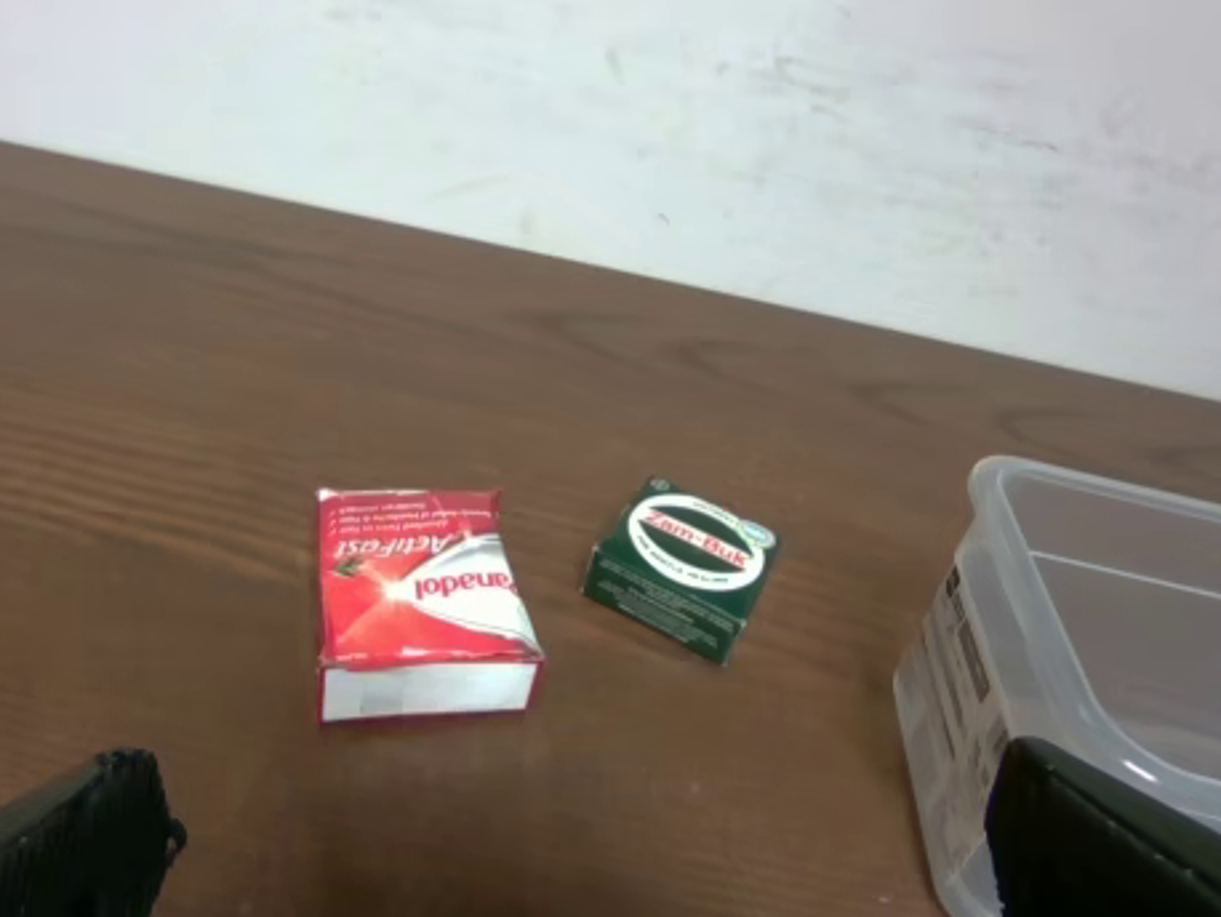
A grasp on the red packet requires a jaw opening of about 6.3cm.
The camera sees the red packet at a depth of 26.7cm.
